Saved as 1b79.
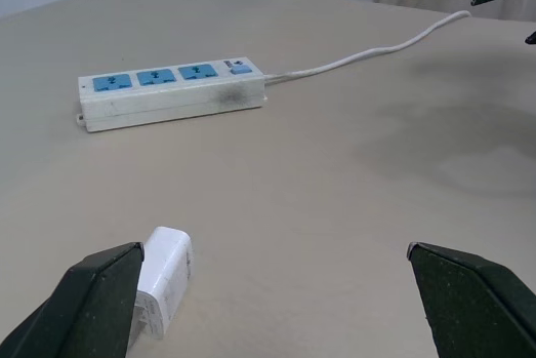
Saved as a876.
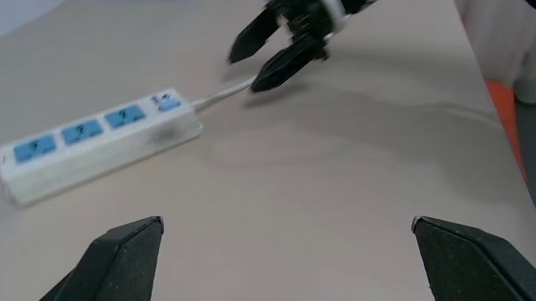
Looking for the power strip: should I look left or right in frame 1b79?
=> left
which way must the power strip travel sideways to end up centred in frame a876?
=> right
